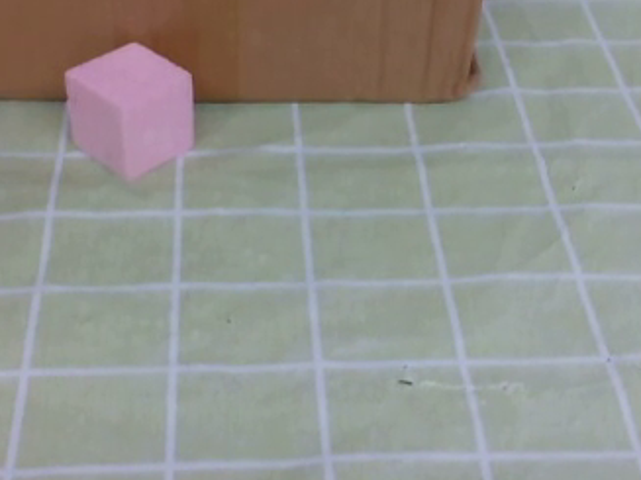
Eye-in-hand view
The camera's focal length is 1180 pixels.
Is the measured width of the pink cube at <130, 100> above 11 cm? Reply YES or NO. NO.
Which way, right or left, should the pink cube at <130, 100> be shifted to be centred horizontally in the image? Right.
